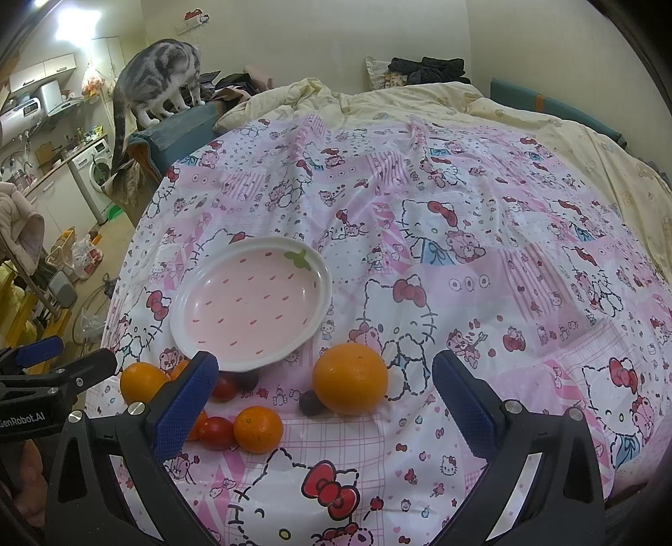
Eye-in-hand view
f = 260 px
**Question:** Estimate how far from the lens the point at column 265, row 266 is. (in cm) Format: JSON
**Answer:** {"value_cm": 34.4}

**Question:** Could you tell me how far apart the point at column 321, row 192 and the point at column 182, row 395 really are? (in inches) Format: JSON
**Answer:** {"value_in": 16.8}

